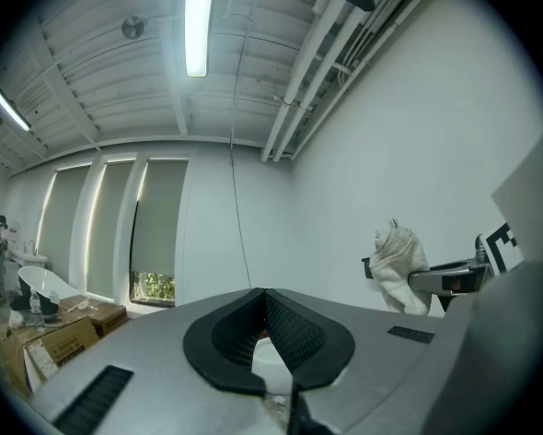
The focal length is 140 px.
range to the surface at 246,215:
72.5 inches
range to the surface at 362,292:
36.1 inches
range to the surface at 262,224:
73.5 inches
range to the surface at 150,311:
46.2 inches
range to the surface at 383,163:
32.2 inches
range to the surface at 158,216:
62.9 inches
